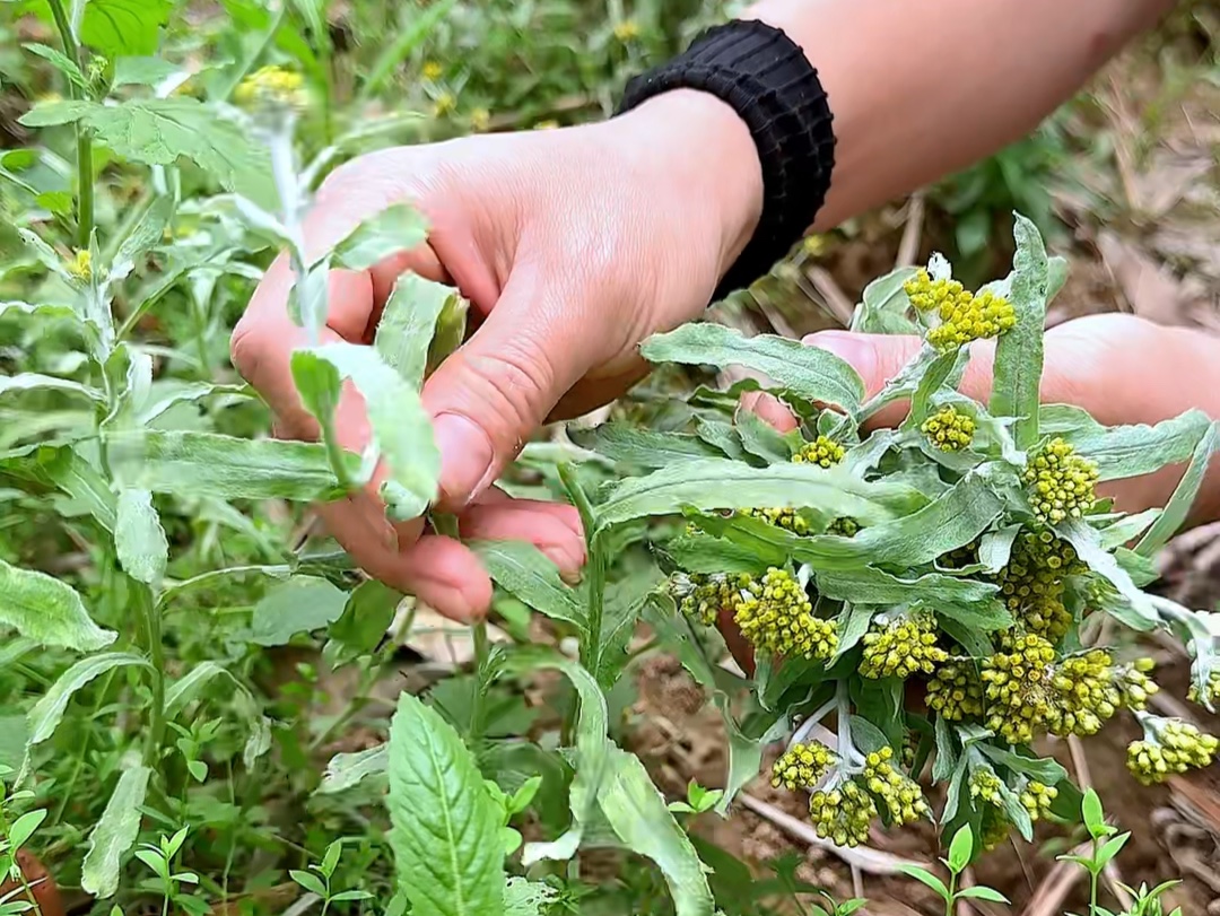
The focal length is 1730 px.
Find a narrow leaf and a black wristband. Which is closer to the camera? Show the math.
Narrow leaf: at (1022, 338), depth ≈ 39.4 cm
Black wristband: at (772, 124), depth ≈ 56.2 cm
Compare the depths: 39.4 < 56.2
Closer: narrow leaf
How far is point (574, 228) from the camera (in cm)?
47.1
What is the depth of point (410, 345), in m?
0.395
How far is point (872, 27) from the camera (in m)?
0.600
